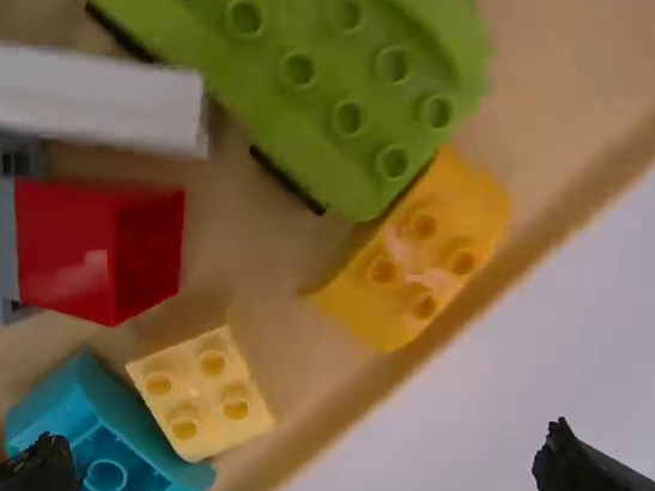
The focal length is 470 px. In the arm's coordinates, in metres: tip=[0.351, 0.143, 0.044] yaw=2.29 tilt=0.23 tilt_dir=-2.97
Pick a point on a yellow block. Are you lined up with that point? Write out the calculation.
Yellow block: at (446, 228)
Spot straight below the gripper: (275, 339)
Error right in the picture ≈ 0.048 m
Error up in the picture ≈ 0.040 m
Picture right, in the arm's axes = (cos(yaw), sin(yaw)) = (cos(2.29), sin(2.29)) = (-0.659, 0.752)
Picture up, in the arm's axes = (-sin(yaw), cos(yaw)) = (-0.752, -0.659)
Move = error right · picture right + error up · picture up = 0.048 · (-0.659, 0.752) + 0.040 · (-0.752, -0.659) = (-0.062, 0.010) m
Target = tip + move = (0.351, 0.143) + (-0.062, 0.010) = (0.289, 0.153) m
Distance to move = √((-0.062)² + 0.010²) = 0.063 m
Lined up (within 0.02 m)? 0.063 ≥ 0.02, so no
